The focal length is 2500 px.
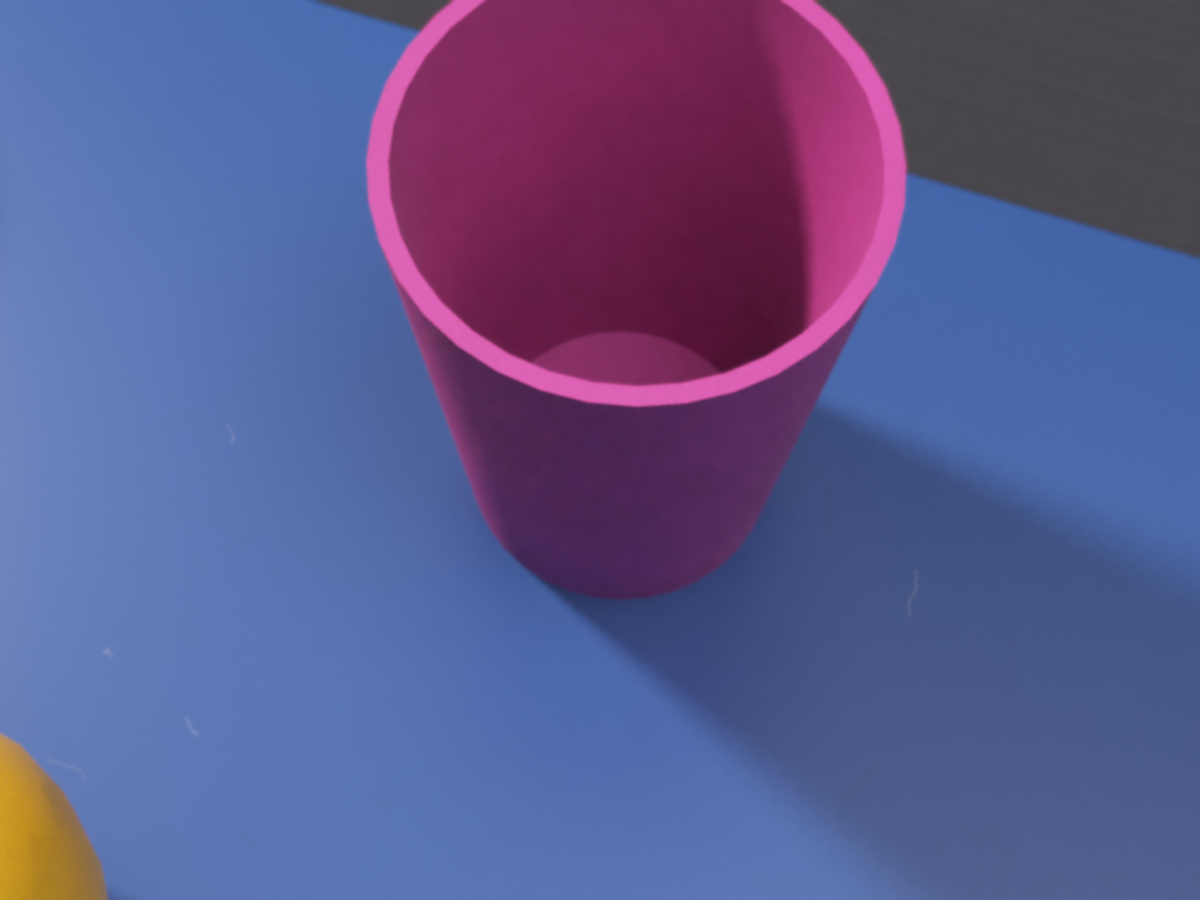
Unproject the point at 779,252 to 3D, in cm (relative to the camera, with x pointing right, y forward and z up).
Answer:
(2.9, 40.7, 3.2)

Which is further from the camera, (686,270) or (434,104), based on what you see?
(686,270)

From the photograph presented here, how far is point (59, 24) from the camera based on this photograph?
482 millimetres

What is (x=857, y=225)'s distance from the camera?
36.9 centimetres

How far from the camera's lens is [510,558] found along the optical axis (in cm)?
43.7

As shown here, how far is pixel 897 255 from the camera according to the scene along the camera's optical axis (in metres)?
0.463

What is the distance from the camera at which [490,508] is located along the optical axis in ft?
1.371

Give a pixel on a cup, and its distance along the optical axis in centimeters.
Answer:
(632,261), 43.3 centimeters

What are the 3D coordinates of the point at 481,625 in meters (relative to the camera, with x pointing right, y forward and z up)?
(-0.020, 0.432, -0.030)

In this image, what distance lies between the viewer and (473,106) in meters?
0.380

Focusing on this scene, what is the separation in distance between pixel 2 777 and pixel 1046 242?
21.7 cm

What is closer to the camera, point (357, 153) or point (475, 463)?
point (475, 463)

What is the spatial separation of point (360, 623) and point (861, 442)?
9.5 centimetres

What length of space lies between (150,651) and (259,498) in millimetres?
33

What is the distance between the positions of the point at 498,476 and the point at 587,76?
6.4 centimetres

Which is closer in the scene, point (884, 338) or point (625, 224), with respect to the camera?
point (625, 224)

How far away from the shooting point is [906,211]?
1.533 ft

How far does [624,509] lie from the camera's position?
15.07 inches
